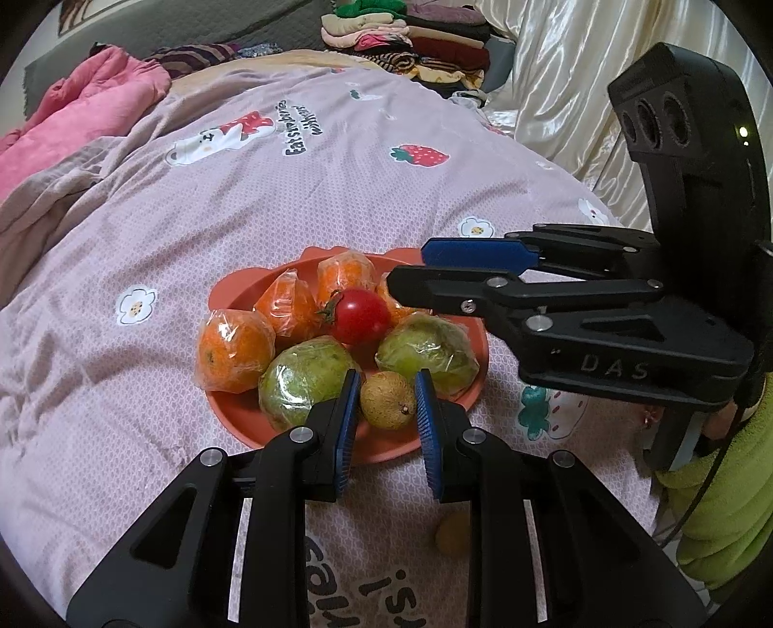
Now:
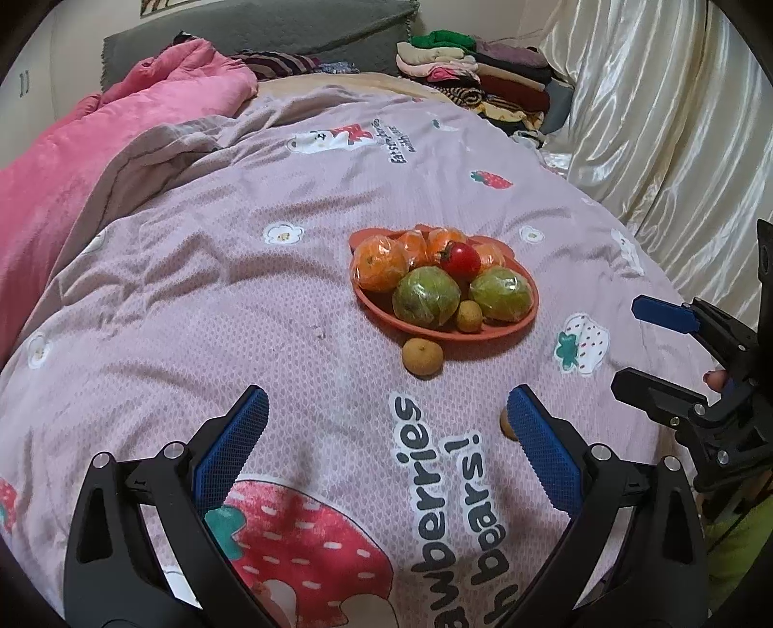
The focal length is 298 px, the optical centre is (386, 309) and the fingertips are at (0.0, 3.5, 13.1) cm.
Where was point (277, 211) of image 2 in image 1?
[126, 273]
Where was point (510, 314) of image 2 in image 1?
[442, 392]
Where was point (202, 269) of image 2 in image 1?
[64, 373]
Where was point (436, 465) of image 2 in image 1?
[351, 611]
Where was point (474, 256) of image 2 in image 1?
[377, 307]
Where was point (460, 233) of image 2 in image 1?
[361, 260]
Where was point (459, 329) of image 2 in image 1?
[368, 421]
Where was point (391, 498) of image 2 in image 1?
out of view
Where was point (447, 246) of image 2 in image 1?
[330, 300]
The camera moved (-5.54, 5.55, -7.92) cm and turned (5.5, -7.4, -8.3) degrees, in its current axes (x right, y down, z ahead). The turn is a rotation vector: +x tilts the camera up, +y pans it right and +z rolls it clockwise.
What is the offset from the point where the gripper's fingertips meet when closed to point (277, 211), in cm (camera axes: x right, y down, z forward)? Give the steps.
Match in image 1: (126, 273)
Lens distortion: too large to triangulate
Depth by eye ~ 25.2 cm
Right of the camera ~ -10.0 cm
Down from the camera ~ -9.0 cm
From the fingertips = (right, down, depth) - fingertips = (-10.0, -9.0, 25.2) - (0.0, 3.5, 13.1) = (-10.0, -12.5, 12.1) cm
Would the fingertips close on that exact spot? no
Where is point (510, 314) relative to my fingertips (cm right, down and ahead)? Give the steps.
Match in image 1: (442, 392)
Lens distortion: small
Corrected for the turn = (442, 392) rotated by (-5.5, 7.4, 8.3) degrees = (470, 438)
Parallax in y = 438 - 314 = 124 px
Pixels from centre = 438 - 309 = 129 px
Depth = (focal length * move down - pixels from centre * move ahead) / parallax = (298 * 5.55 - 129 * (-7.92)) / 124 = (1653.9 - (-1021.68)) / 124 = 2675.58 / 124 = 21.6 cm
Right of the camera ~ 9.6 cm
Down from the camera ~ 0.4 cm
From the fingertips = (right, down, depth) - fingertips = (9.6, 0.4, 21.6) - (0.0, 3.5, 13.1) = (9.6, -3.1, 8.5) cm
Would the fingertips close on that exact spot? no
